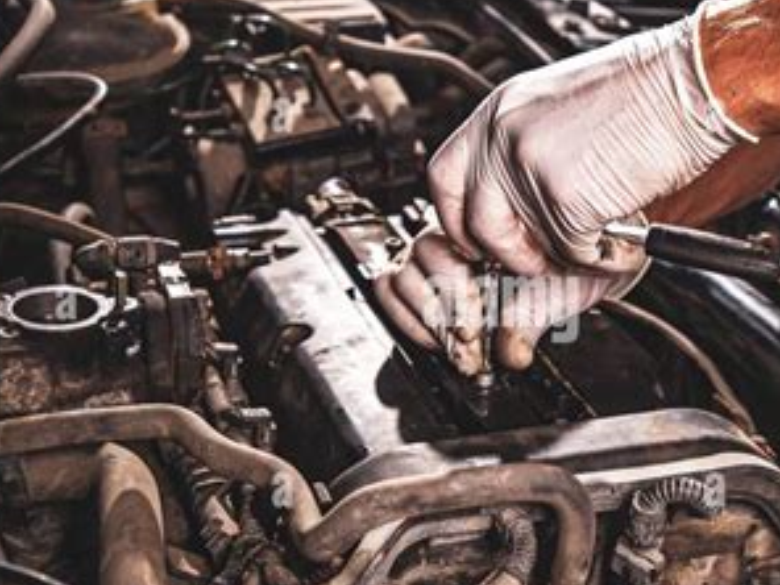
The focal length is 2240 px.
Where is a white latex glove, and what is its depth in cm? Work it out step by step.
Position in the image: (557, 193)
Opposite edges: (415, 341), (696, 43)
Size in the image = sqrt((696 - 415)**2 + (341 - 43)**2) = 410 px
Real size ~ 21.6 cm
Depth = focal length * real size / size in the image = 2240 * 21.6 / 410 = 118.0 cm
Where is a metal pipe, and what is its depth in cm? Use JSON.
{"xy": [299, 491], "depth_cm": 111.3}
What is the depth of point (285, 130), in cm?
153.7
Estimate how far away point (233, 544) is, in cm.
112.8
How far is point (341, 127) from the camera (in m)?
1.543
